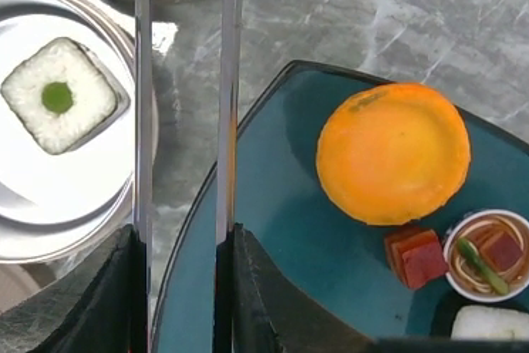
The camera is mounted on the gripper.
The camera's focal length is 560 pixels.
**Suppose the planner mirrors the frame horizontally. Which side, left or right, holds the sushi cube at <57, 91>?
A: left
B: right**
B

**Would the horizontal pixel coordinate of the centre be larger than that of the sushi cube at <57, 91>?
A: yes
B: no**
A

